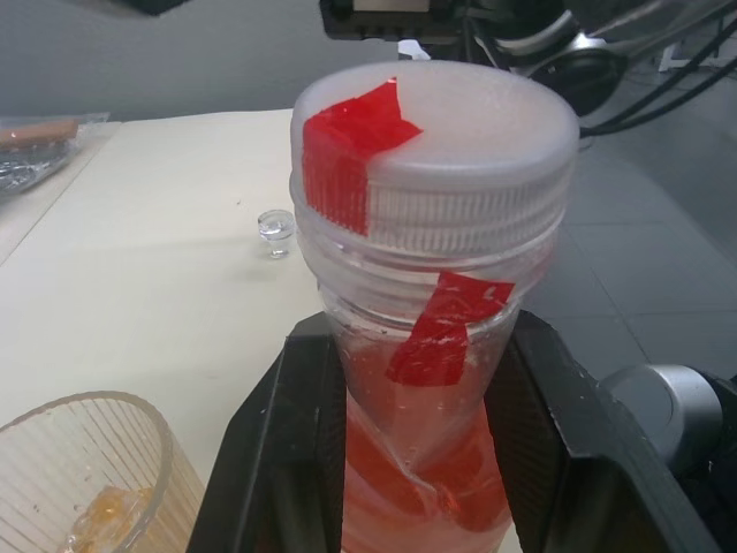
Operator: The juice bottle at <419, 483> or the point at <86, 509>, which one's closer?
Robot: juice bottle at <419, 483>
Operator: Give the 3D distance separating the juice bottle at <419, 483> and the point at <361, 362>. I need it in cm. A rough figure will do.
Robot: 3
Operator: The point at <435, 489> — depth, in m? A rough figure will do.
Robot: 0.09
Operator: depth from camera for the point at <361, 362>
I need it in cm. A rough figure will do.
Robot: 7
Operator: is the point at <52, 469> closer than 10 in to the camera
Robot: Yes.
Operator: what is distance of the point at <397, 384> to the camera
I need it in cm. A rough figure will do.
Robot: 7
